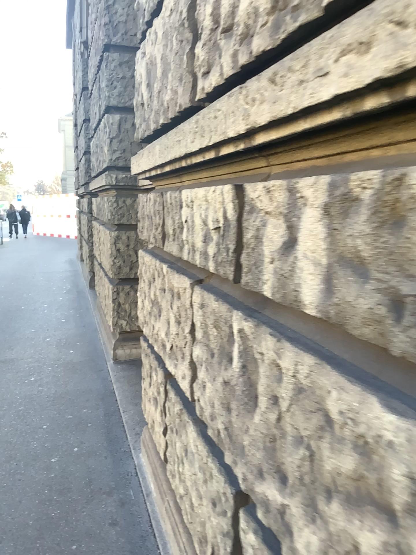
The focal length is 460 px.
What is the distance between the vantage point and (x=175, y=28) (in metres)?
1.60

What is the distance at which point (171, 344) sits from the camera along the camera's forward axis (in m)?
1.86

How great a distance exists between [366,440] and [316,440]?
5.2 inches

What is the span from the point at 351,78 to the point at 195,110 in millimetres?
790

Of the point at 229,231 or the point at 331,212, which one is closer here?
the point at 331,212

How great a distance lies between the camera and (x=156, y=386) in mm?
2201

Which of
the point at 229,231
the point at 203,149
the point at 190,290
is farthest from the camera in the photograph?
the point at 190,290

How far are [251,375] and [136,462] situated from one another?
1.96 metres

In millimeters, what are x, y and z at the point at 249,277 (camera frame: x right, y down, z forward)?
(97, 14, 1067)

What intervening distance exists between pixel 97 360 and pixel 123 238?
1.21 m

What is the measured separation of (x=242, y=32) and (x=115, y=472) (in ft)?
7.79

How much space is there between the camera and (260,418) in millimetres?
1022

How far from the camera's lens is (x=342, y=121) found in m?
0.78

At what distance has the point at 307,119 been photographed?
0.78 meters

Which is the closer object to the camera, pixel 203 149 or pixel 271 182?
pixel 271 182

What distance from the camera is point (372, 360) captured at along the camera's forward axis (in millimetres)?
755

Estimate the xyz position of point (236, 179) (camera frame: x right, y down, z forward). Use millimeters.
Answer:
(76, -239, 1205)

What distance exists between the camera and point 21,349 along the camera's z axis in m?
4.77

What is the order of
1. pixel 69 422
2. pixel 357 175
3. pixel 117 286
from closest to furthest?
pixel 357 175 < pixel 69 422 < pixel 117 286

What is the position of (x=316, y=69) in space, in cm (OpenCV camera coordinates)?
(17, -31, 70)

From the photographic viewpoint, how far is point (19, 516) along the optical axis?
7.47 feet

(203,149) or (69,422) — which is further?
(69,422)

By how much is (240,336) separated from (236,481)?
1.27 ft
